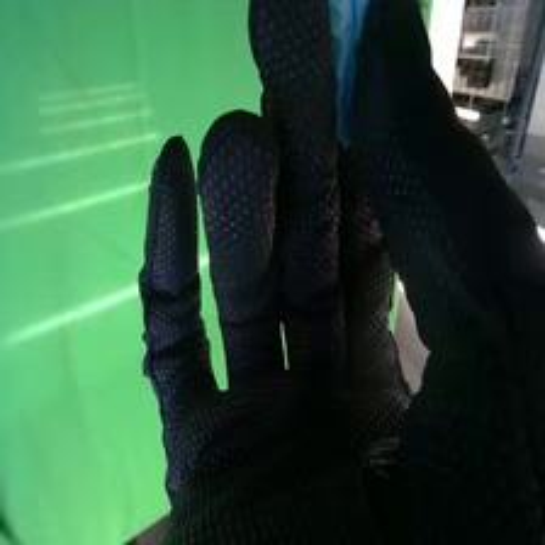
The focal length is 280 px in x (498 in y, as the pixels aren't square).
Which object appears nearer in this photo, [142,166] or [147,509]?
[142,166]

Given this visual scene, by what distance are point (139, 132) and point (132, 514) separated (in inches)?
29.12

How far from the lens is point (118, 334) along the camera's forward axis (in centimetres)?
77.5

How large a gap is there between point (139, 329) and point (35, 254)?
0.854 ft

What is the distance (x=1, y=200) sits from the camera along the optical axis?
598mm

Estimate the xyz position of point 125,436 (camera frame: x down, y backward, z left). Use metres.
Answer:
(0.297, -0.865, 0.475)

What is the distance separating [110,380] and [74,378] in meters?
0.089

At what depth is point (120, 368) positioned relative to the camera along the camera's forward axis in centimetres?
80.3

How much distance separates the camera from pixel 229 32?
72.2 cm

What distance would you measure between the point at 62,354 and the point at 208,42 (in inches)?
23.77

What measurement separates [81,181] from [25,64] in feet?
0.510

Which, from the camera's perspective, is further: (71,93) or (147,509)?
(147,509)

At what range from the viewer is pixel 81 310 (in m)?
0.720

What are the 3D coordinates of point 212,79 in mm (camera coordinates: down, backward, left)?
(-285, -725, 165)

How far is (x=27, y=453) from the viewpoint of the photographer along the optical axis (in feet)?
2.482

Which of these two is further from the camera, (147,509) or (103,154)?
(147,509)

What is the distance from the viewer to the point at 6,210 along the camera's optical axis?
1.981 feet

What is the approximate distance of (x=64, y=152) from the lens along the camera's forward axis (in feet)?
2.027

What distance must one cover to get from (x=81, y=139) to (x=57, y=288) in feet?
0.743

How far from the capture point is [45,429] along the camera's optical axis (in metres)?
0.760

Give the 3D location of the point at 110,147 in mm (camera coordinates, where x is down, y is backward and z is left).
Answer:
(-166, -655, 395)
